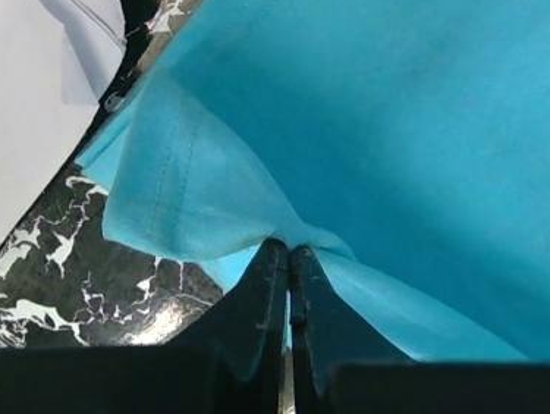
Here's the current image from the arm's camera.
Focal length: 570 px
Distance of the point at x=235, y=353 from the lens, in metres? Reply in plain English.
The point at x=235, y=353 lies at roughly 0.081 m from the camera.
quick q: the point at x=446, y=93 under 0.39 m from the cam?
yes
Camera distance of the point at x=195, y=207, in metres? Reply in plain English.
The camera sees the point at x=195, y=207 at a depth of 0.156 m.
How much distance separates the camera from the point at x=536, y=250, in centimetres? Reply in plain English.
From where the picture was taken, the point at x=536, y=250 is about 20.7 cm away.
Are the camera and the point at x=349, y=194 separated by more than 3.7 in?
yes
